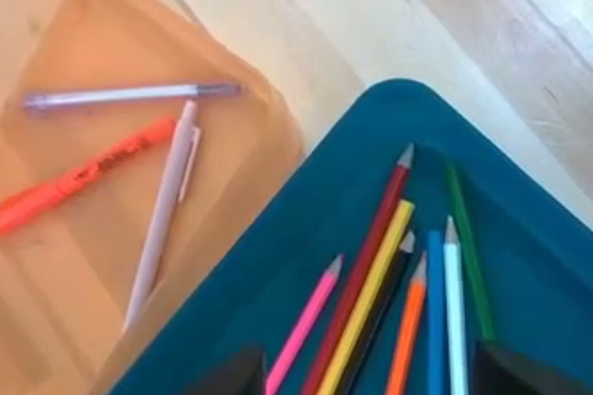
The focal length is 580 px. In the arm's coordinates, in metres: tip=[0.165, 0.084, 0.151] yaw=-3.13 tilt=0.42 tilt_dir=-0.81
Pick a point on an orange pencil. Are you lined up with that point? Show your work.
Orange pencil: pixel (412, 312)
Where the gripper would land: (438, 286)
Error right in the picture ≈ -0.012 m
Error up in the picture ≈ -0.013 m
Picture right, in the arm's axes = (cos(yaw), sin(yaw)) = (cos(-3.13), sin(-3.13)) = (-1.000, -0.012)
Picture up, in the arm's axes = (-sin(yaw), cos(yaw)) = (0.012, -1.000)
Move = error right × picture right + error up × picture up = -0.012 × (-1.000, -0.012) + (-0.013) × (0.012, -1.000) = (0.012, 0.013) m
New position = tip + move = (0.165, 0.084) + (0.012, 0.013) = (0.177, 0.097) m
Distance to move = √(0.012² + 0.013²) = 0.018 m
Lined up (within 0.02 m)? 0.018 < 0.02, so yes
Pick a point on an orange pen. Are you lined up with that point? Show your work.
Orange pen: pixel (48, 194)
Where the gripper would land: (438, 286)
Error right in the picture ≈ -0.213 m
Error up in the picture ≈ 0.044 m
Picture right, in the arm's axes = (cos(yaw), sin(yaw)) = (cos(-3.13), sin(-3.13)) = (-1.000, -0.012)
Picture up, in the arm's axes = (-sin(yaw), cos(yaw)) = (0.012, -1.000)
Move = error right × picture right + error up × picture up = -0.213 × (-1.000, -0.012) + 0.044 × (0.012, -1.000) = (0.214, -0.041) m
New position = tip + move = (0.165, 0.084) + (0.214, -0.041) = (0.379, 0.043) m
Distance to move = √(0.214² + (-0.041)²) = 0.218 m
Lined up (within 0.02 m)? 0.218 ≥ 0.02, so no
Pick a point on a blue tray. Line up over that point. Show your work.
Blue tray: pixel (586, 315)
Where the gripper would land: (438, 286)
Error right in the picture ≈ 0.064 m
Error up in the picture ≈ -0.012 m
Picture right, in the arm's axes = (cos(yaw), sin(yaw)) = (cos(-3.13), sin(-3.13)) = (-1.000, -0.012)
Picture up, in the arm's axes = (-sin(yaw), cos(yaw)) = (0.012, -1.000)
Move = error right × picture right + error up × picture up = 0.064 × (-1.000, -0.012) + (-0.012) × (0.012, -1.000) = (-0.064, 0.011) m
New position = tip + move = (0.165, 0.084) + (-0.064, 0.011) = (0.101, 0.095) m
Distance to move = √((-0.064)² + 0.011²) = 0.065 m
Lined up to begin with (within 0.02 m)? 0.065 ≥ 0.02, so no
